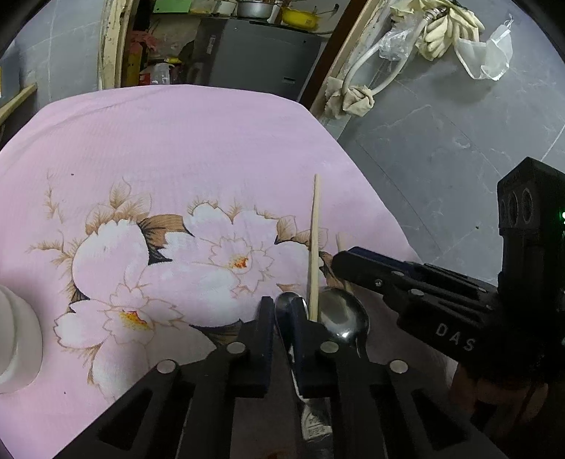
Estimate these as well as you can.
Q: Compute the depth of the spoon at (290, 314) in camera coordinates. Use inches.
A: 4.0 inches.
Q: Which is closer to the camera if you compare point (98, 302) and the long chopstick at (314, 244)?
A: Point (98, 302).
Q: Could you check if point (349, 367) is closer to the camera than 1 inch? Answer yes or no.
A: No.
